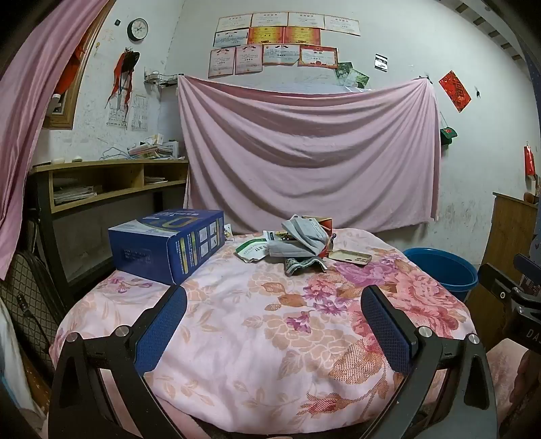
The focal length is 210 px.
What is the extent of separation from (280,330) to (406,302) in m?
0.17

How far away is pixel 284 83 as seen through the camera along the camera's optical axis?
112.3 centimetres

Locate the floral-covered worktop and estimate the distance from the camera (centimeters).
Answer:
(257, 324), 18.8 centimeters

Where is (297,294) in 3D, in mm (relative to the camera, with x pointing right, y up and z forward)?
(33, -86, 256)

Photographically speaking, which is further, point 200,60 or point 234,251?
point 200,60

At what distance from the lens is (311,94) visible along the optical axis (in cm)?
108.1

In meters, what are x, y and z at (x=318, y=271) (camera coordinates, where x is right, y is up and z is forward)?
(0.070, -0.066, 0.303)

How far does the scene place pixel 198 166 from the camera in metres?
1.21

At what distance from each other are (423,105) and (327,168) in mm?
912

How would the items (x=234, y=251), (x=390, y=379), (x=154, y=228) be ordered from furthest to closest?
1. (x=234, y=251)
2. (x=154, y=228)
3. (x=390, y=379)

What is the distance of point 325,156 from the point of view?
118.0cm

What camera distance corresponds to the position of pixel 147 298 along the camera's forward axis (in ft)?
0.66

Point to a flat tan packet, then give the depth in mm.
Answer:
(350, 256), 381 mm

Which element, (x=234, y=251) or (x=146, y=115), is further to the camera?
(x=146, y=115)

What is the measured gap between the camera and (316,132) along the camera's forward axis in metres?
1.16

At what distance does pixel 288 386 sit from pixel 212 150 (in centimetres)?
128.2

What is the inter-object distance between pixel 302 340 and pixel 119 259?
0.969 ft

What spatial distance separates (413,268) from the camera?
0.32 metres

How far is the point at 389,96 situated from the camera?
1021 millimetres
